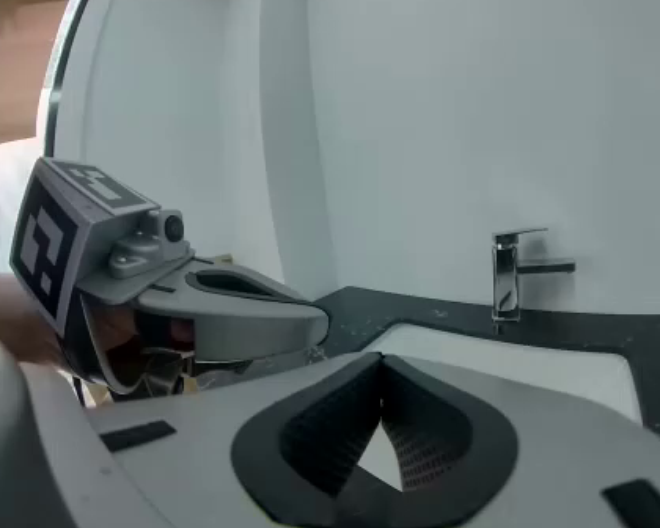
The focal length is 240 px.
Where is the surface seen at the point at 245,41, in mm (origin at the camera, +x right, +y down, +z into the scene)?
(-330, -718, 611)

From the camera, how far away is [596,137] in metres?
0.21

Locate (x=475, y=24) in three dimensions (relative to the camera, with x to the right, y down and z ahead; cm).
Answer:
(27.4, -51.1, 29.0)

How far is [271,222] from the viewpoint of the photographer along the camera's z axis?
669 millimetres

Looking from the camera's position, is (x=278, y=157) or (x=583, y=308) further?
(x=278, y=157)

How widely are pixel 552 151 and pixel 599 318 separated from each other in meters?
0.33

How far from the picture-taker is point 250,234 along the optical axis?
79.1 centimetres

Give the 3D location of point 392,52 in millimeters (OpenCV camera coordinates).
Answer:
(128, -536, 454)

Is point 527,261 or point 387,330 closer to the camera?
point 527,261

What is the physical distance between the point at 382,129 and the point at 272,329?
0.58 meters

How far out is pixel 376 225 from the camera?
2.090 feet

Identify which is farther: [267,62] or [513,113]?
[267,62]

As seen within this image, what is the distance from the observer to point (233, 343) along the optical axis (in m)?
0.13

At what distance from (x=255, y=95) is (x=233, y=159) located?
0.797 ft

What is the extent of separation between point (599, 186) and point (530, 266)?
200 mm

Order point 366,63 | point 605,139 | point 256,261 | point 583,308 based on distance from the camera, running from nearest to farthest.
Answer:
point 605,139 → point 583,308 → point 366,63 → point 256,261

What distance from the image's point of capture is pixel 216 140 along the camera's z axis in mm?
826

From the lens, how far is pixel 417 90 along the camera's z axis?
0.44 m

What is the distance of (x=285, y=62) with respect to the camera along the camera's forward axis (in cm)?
61.1

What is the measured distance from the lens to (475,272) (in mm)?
457

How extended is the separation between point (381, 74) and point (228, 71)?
611mm

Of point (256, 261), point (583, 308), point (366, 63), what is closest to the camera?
point (583, 308)

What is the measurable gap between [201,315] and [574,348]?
0.47 m
